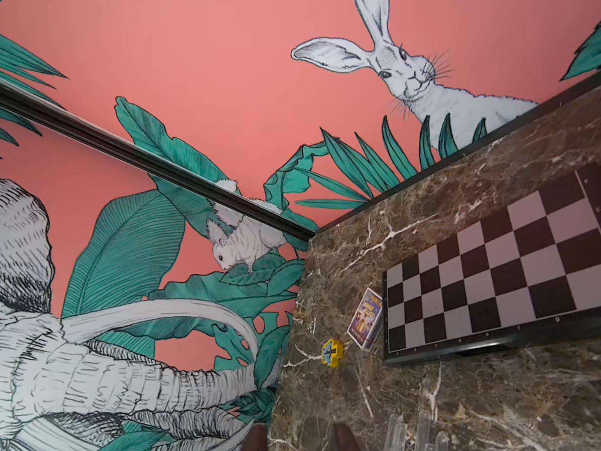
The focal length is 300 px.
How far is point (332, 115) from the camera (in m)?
0.514
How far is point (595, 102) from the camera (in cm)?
31.9
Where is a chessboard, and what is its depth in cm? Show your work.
Position in the image: (540, 274)
Edges: (504, 207), (527, 343)
Size in the image = sqrt((527 - 504)^2 + (343 - 207)^2) = 138 px
True size ≈ 14.4 cm
Depth = focal length * true size / size in the image = 300 * 14.4 / 138 = 31.3 cm
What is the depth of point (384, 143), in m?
0.536
